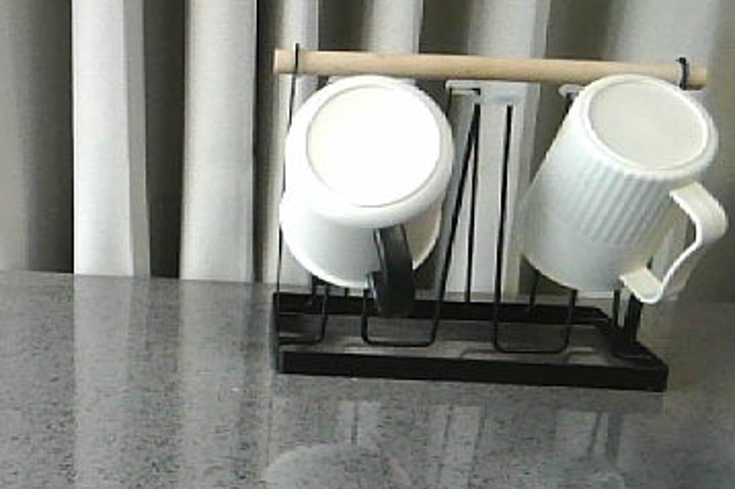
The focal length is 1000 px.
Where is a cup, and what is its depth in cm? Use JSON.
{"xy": [631, 153], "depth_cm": 51.2}
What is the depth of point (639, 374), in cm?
57.3
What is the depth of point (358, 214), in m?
0.506
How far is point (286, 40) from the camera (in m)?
0.704
